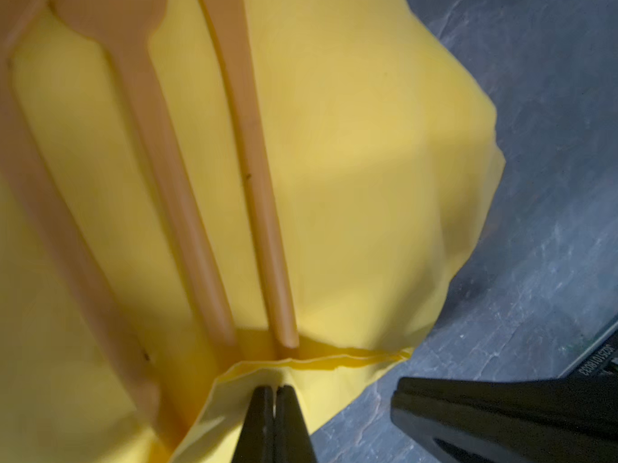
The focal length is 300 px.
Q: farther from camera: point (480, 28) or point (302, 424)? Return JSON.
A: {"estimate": "point (480, 28)"}
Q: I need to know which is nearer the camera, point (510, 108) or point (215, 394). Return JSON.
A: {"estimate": "point (215, 394)"}
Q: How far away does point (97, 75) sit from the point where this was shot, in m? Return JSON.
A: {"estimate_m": 0.059}
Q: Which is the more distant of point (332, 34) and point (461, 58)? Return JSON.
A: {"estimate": "point (461, 58)"}
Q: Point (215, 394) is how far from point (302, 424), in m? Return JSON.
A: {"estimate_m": 0.028}
